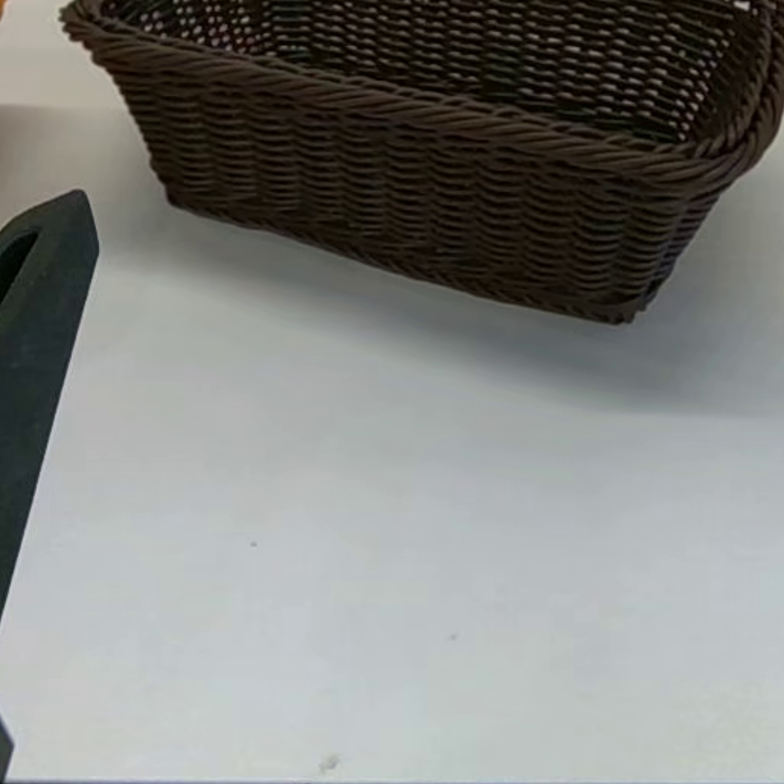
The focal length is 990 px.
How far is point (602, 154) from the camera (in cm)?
31.9
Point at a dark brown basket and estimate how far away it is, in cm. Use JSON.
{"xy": [532, 159], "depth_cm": 33.3}
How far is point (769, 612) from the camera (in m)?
0.289
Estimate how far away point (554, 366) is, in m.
0.370
